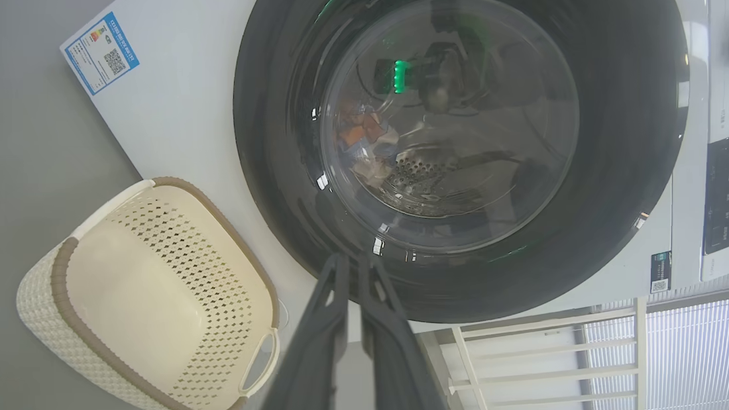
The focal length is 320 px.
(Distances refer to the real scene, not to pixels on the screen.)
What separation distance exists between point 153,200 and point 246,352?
0.261 m

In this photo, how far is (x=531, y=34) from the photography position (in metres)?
0.339

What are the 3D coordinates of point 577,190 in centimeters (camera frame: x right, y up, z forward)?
(24.4, 1.6, 36.7)

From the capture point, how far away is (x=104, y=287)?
1.415 ft

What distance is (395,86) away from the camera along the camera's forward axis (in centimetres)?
39.1

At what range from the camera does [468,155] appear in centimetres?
40.3

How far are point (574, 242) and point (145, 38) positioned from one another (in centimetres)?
58.3

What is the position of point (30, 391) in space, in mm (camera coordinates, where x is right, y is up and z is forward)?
(-359, -200, 314)

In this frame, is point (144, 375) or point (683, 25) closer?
point (683, 25)

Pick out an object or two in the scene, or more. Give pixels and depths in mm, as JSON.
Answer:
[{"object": "white rail", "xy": [535, 369], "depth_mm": 1518}, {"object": "door", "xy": [628, 116], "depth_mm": 320}]

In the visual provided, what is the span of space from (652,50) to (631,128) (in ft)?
0.235

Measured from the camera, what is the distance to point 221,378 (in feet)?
1.474

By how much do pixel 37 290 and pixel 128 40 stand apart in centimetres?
31.8

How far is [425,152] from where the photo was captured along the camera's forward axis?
41.5 centimetres

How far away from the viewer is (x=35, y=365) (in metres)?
0.327

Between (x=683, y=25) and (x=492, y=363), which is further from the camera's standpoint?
(x=492, y=363)

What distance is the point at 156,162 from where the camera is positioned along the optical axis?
48.4 cm
